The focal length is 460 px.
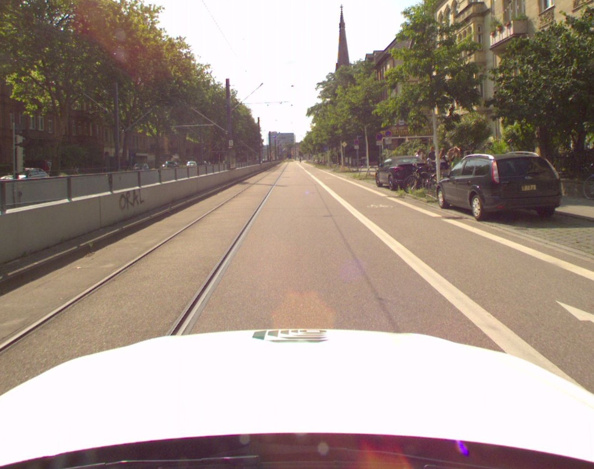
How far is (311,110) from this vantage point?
234 ft

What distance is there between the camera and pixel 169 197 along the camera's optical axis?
15.0 m

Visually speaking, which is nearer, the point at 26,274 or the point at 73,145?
the point at 26,274

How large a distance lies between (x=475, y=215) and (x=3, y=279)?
31.4 feet

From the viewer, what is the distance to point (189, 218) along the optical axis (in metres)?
12.3

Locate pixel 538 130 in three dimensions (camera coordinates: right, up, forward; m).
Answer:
(8.48, 3.64, 15.86)

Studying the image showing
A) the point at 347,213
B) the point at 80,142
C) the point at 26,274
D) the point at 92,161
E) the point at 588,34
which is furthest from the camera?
the point at 80,142

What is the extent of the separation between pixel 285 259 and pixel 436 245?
2.70 meters

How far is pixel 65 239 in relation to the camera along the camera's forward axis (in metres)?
8.11

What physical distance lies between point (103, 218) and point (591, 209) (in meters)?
11.4

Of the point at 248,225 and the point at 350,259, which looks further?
the point at 248,225

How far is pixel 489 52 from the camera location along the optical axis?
3146cm

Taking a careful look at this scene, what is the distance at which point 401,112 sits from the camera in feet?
52.0

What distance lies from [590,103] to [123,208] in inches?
507

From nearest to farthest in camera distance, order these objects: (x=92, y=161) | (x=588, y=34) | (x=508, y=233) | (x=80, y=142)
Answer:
(x=508, y=233) → (x=588, y=34) → (x=92, y=161) → (x=80, y=142)

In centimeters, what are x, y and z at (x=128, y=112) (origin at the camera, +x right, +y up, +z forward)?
(-2053, 1458, 5294)

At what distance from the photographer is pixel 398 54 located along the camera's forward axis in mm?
16439

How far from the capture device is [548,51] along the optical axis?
1418 cm

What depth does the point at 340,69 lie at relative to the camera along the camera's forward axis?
228 feet

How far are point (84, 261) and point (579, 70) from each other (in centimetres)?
1393

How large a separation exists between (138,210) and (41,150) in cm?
5369

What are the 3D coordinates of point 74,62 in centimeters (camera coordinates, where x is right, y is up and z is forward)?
(-1609, 1218, 3083)

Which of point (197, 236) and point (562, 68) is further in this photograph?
point (562, 68)
